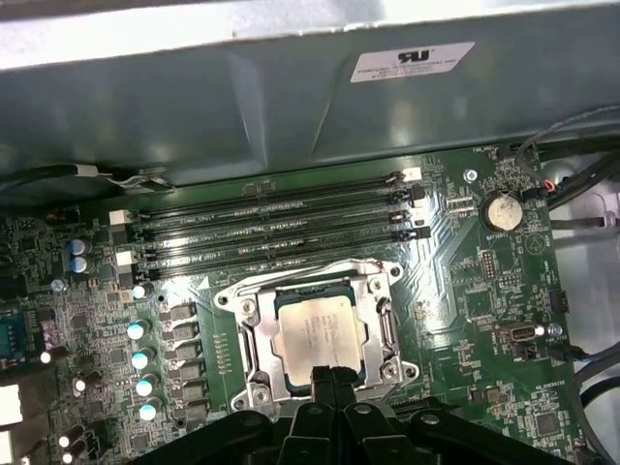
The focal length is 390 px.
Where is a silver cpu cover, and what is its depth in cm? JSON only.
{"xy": [334, 329], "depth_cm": 20.1}
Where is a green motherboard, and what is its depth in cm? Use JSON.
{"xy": [475, 252], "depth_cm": 21.7}
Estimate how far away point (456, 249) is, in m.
0.216
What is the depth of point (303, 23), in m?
0.061
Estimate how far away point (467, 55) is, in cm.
10.3
